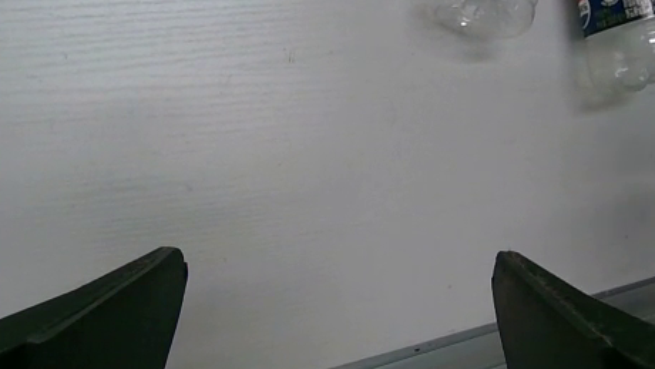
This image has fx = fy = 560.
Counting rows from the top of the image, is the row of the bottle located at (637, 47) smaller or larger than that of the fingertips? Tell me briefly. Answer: The row number is smaller for the bottle located at (637, 47).
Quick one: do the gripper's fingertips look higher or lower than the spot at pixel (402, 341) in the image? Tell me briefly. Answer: The gripper's fingertips are higher in the image.
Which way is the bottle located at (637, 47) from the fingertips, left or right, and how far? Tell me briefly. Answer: 7.5 in right.
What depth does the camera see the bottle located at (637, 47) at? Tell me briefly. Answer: It's roughly 14.6 in from the lens.
